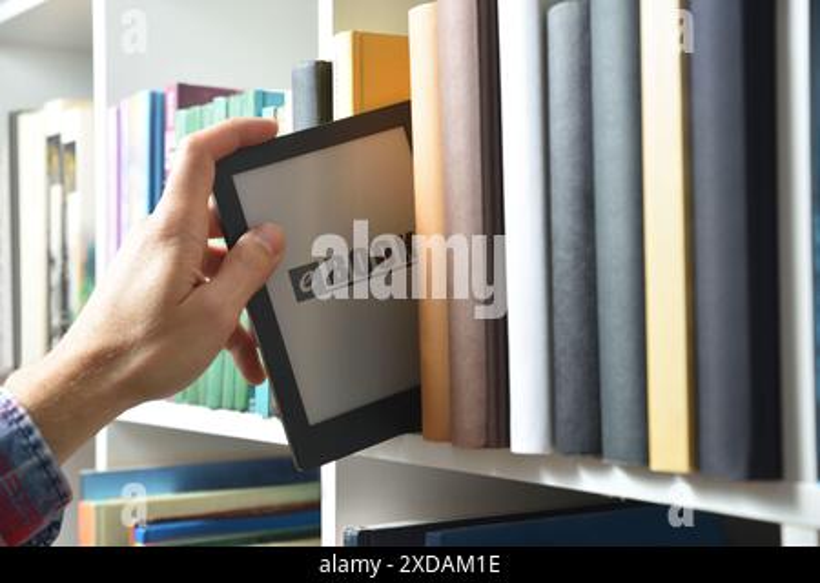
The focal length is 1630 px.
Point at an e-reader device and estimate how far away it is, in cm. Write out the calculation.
Location: (336, 277)
Edges: (321, 128), (347, 452)
Apparent size = sqrt((347 - 321)**2 + (452 - 128)**2) = 325 px
Actual size ~ 16.8 cm
Depth = focal length * actual size / apparent size = 1630 * 16.8 / 325 = 84.3 cm
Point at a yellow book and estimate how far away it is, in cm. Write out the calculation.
Location: (181, 505)
Edges: (79, 525), (317, 489)
Apparent size = sqrt((317 - 79)**2 + (525 - 489)**2) = 241 px
Actual size ~ 17.1 cm
Depth = focal length * actual size / apparent size = 1630 * 17.1 / 241 = 115.7 cm
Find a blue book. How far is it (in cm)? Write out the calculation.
Location: (589, 529)
Edges: (425, 540), (720, 525)
Apparent size = sqrt((720 - 425)**2 + (540 - 525)**2) = 295 px
Actual size ~ 16.8 cm
Depth = focal length * actual size / apparent size = 1630 * 16.8 / 295 = 92.8 cm
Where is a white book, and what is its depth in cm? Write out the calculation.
Location: (33, 239)
Edges: (31, 113), (35, 361)
Apparent size = sqrt((35 - 31)**2 + (361 - 113)**2) = 248 px
Actual size ~ 20.9 cm
Depth = focal length * actual size / apparent size = 1630 * 20.9 / 248 = 137.4 cm
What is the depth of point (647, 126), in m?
0.738
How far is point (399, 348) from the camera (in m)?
0.860
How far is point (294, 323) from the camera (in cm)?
83.4
